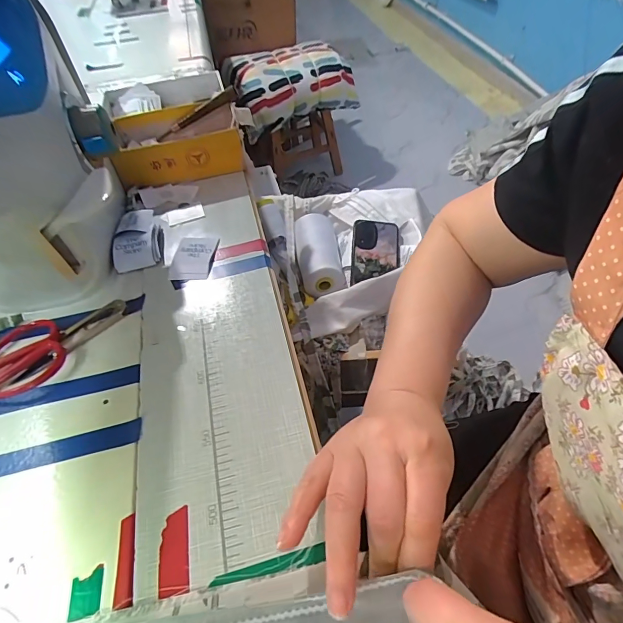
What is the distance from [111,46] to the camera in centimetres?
114.9

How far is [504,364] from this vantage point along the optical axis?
1.105 m

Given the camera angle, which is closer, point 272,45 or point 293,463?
point 293,463

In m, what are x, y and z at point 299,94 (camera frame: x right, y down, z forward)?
(-0.047, -0.855, 1.553)

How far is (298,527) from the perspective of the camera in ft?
0.675

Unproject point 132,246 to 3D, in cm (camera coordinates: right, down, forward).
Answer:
(-17.5, -6.3, 38.6)

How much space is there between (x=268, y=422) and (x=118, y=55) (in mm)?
1359

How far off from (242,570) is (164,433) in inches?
4.10

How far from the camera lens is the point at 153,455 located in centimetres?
26.8

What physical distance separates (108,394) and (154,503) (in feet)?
0.316

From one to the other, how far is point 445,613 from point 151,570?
6.30 inches

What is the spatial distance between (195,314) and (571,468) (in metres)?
0.298

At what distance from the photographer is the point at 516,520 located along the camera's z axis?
0.361 m

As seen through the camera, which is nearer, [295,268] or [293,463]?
[293,463]

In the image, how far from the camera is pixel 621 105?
0.658 feet

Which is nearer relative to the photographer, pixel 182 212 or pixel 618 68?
pixel 618 68

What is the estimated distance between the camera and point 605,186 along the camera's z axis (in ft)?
0.682

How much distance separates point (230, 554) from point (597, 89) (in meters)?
0.334

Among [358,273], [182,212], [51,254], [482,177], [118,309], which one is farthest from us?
[482,177]

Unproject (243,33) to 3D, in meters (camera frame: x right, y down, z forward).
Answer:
(-0.306, -1.255, 1.779)

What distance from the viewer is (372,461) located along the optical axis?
218 millimetres

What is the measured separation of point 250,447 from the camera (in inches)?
10.48

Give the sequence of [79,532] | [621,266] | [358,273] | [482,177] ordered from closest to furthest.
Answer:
[621,266] → [79,532] → [358,273] → [482,177]
